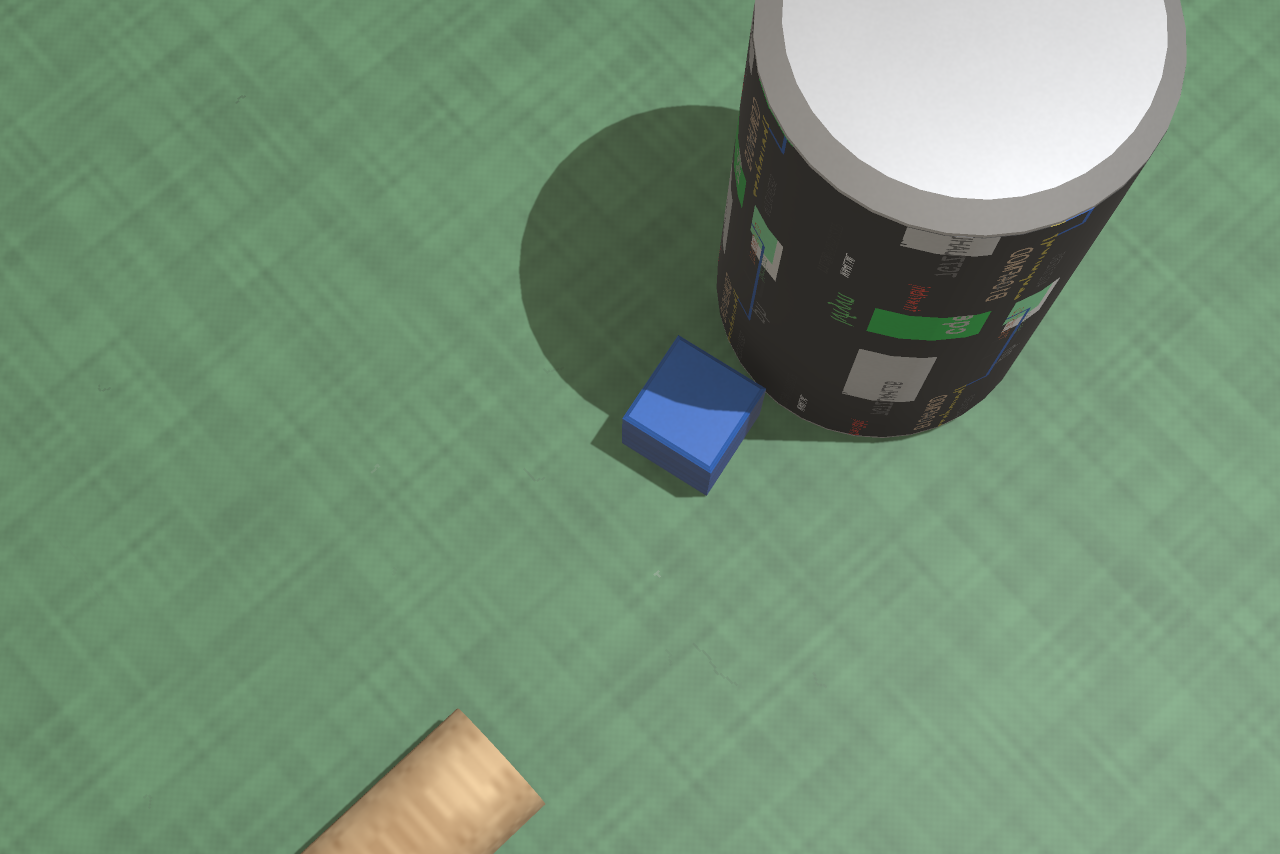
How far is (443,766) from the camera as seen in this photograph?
35.1 cm

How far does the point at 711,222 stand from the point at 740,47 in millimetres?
42

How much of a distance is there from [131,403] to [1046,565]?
0.192 metres

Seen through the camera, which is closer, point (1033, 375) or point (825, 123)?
point (825, 123)

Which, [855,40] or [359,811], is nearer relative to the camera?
[855,40]

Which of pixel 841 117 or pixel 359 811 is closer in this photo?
pixel 841 117

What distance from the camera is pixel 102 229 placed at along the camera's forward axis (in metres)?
0.404

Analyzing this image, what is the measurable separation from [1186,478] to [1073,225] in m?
0.123

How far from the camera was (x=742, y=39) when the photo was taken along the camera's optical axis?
41.8 cm

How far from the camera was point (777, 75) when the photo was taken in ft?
0.932

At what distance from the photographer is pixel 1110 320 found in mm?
401

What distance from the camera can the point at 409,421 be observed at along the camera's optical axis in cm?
39.4

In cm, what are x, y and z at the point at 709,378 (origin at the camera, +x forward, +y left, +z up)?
(37.5, -1.4, 1.0)

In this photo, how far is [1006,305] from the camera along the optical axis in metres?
0.316

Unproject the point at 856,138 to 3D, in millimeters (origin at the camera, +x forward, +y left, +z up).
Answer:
(279, -32, 42)

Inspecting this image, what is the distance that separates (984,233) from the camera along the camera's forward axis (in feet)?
0.917

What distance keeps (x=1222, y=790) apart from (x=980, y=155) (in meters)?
0.161
